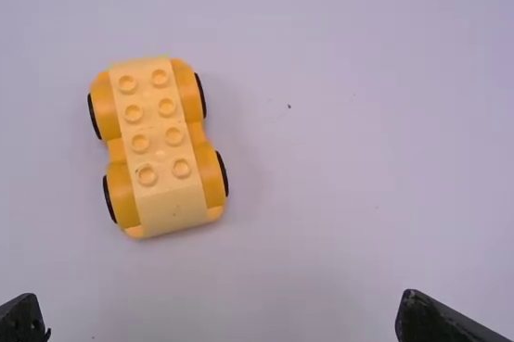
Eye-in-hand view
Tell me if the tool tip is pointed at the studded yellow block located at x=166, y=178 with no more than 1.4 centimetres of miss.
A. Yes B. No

B

